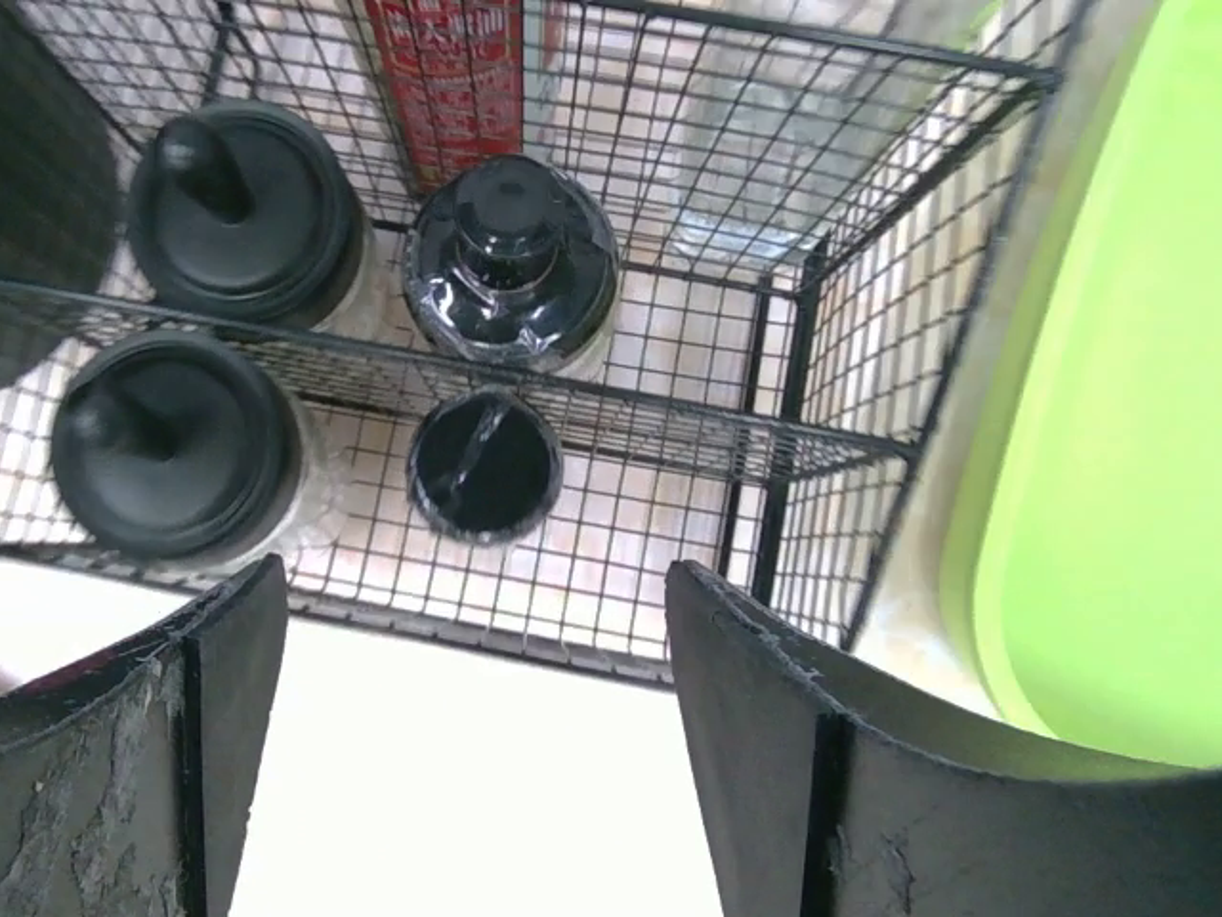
Is the black-capped container located at [510, 266] more than 0.026 metres in width? Reply YES or NO. YES.
Jaw opening for the black lid located at [172, 425] in m? Roughly 0.063 metres.
How far off is the black-capped container located at [510, 266] from the black lid located at [172, 425] in m? Roughly 0.095 metres.
What's the z-distance of the black-capped container located at [510, 266] from the camera in m? Roughly 0.192 metres.
